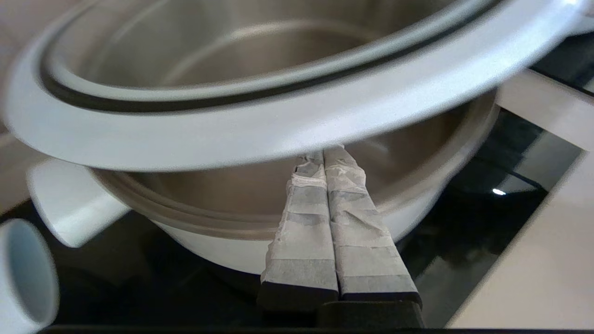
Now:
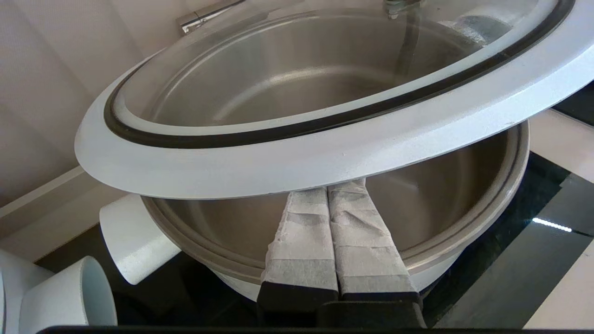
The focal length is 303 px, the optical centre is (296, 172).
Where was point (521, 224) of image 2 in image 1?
[491, 178]
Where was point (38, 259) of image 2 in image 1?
out of view
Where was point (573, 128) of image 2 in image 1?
[542, 84]
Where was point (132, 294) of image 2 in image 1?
[83, 265]
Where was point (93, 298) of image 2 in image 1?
[25, 265]
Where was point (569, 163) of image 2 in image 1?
[538, 119]
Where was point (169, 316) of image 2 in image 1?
[125, 285]
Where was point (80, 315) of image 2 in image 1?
[3, 284]
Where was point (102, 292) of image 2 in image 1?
[38, 259]
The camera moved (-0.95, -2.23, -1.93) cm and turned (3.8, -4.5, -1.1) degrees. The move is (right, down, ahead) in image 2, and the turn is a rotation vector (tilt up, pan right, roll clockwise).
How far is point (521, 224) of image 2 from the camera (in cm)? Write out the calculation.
Same point in image 1: (491, 178)
Lens distortion: small
Without the rotation = (491, 178) rotated by (-3.8, 4.5, 1.1) degrees = (527, 203)
Disparity in y = 203 - 224 = -21 px
Pixels from centre = 203 - 172 = 31 px
Depth = (focal length · move down - pixels from centre · move ahead) / disparity = (303 · (-2.23) - 31 · (-1.93)) / (-21) = (-675.69 - (-59.83)) / (-21) = -615.86 / (-21) = 29.3 cm
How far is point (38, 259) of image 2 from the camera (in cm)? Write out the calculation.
Same point in image 1: out of view, so can't triangulate
Estimated depth ≈ 32.3 cm
